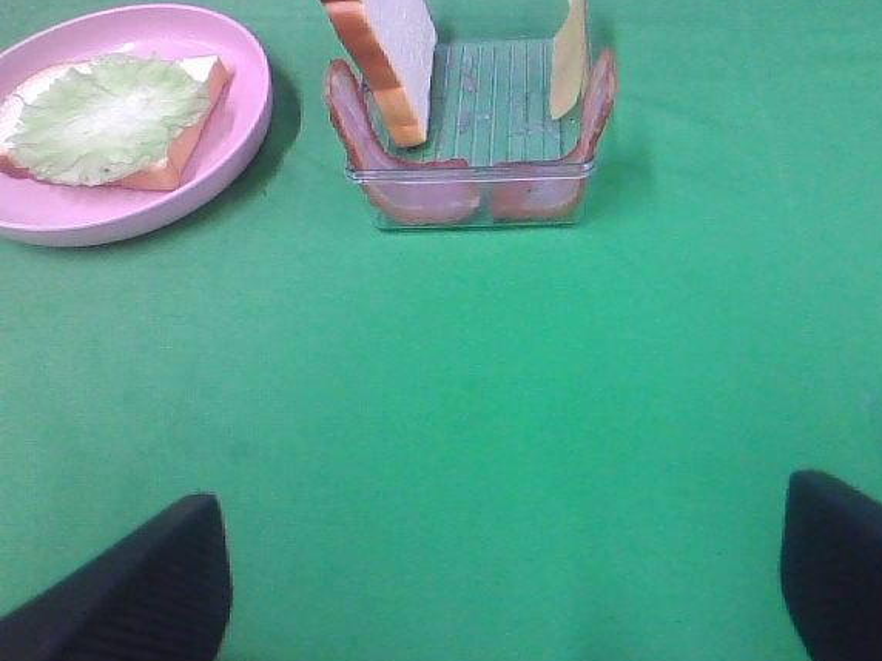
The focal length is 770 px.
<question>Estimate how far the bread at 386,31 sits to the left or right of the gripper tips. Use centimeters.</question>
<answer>Maybe 5.2 cm left.</answer>
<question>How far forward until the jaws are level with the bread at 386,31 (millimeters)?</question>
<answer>The bread at 386,31: 361 mm.</answer>
